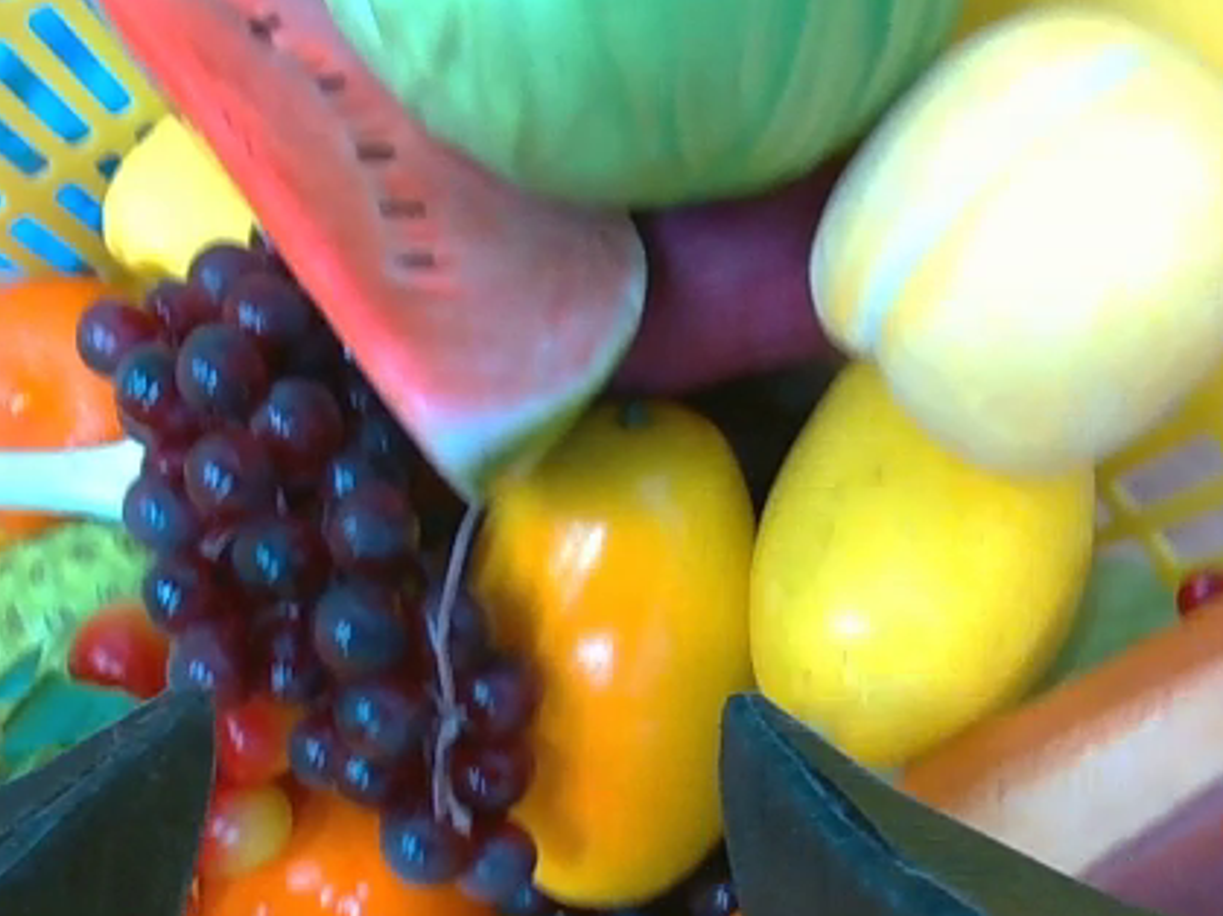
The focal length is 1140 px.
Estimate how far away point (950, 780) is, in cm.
17.3
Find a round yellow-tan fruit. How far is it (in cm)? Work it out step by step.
Pixel: (1049, 246)
Edges: (904, 97), (1204, 375)
Size in the image = sqrt((1204 - 904)^2 + (375 - 97)^2) = 409 px
Actual size ≈ 6.0 cm
Depth = focal length * actual size / size in the image = 1140 * 6.0 / 409 = 16.7 cm
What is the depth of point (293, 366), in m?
0.236
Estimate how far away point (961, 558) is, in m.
0.185
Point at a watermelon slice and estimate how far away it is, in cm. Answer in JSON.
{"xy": [483, 301], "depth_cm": 18.4}
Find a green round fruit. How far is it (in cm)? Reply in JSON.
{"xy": [56, 579], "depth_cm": 28.2}
